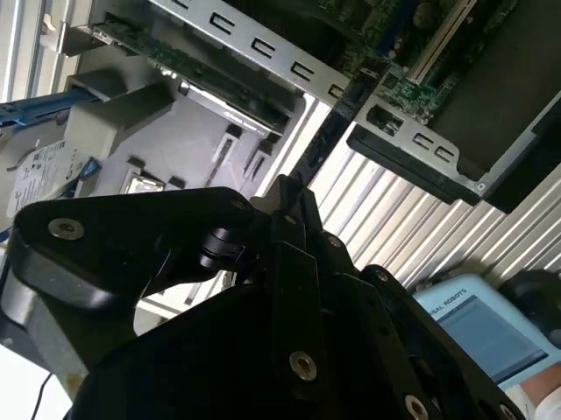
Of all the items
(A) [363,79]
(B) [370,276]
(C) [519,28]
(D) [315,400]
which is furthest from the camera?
(C) [519,28]

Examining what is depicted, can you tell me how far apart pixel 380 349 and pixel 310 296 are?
0.76 inches

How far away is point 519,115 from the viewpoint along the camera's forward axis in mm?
237

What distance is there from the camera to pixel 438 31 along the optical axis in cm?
29.6

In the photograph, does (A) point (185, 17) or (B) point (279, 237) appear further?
(A) point (185, 17)

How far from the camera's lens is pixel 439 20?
0.973 feet

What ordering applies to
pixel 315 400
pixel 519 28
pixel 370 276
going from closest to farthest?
pixel 315 400 → pixel 370 276 → pixel 519 28

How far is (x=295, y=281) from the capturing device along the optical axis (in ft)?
0.279

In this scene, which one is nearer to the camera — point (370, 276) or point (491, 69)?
point (370, 276)

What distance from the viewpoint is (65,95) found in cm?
27.7

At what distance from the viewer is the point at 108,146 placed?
22.1cm

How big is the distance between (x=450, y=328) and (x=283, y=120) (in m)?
0.345

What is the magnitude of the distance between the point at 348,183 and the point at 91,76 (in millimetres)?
273

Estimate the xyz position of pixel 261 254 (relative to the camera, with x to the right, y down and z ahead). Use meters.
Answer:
(-0.005, 0.013, 0.104)

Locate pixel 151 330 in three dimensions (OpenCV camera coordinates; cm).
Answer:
(-2.4, 2.3, 6.5)

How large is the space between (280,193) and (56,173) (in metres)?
0.256

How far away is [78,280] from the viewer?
0.064 m

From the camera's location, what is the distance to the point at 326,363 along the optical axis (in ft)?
0.217

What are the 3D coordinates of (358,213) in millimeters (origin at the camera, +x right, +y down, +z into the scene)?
(90, 4, 398)

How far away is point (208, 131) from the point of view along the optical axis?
0.350 meters

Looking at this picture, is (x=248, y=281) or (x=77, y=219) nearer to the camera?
(x=77, y=219)

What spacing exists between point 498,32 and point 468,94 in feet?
0.198

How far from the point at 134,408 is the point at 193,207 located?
0.056m
